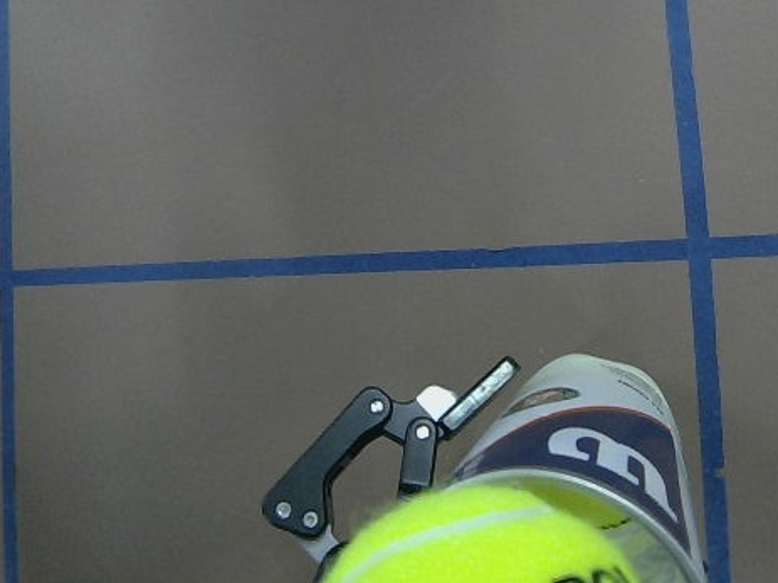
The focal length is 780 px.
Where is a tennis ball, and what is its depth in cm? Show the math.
Position in the image: (464, 548)
Opposite edges: (345, 547), (617, 547)
Span in pixels = 617 − 345 = 272 px
Physical span ≈ 4.5 cm
Distance from the camera = focal length × physical span ÷ span in pixels = 780 × 4.5 ÷ 272 = 12.9 cm
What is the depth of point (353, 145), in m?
0.415
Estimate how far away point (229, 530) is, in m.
0.426
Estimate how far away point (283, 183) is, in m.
0.426
